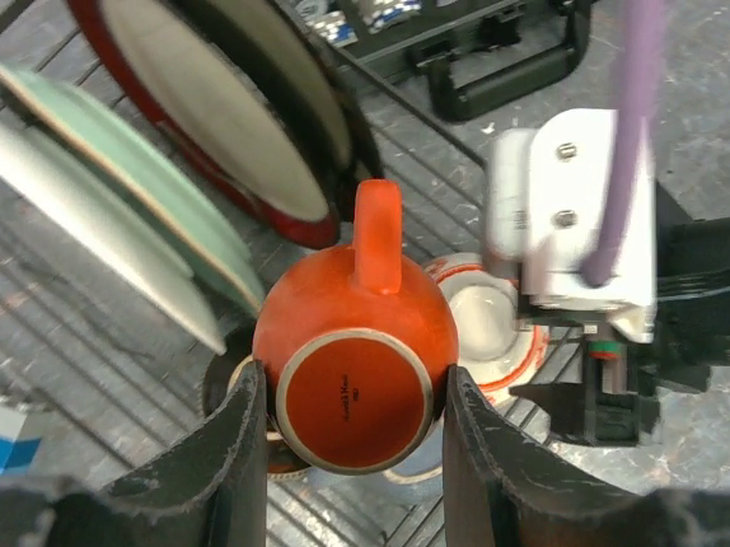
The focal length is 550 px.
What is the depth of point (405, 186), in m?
0.431
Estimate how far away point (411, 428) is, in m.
0.132
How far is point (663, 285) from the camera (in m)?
0.198
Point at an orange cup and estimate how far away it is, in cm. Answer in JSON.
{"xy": [354, 346], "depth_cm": 12.8}
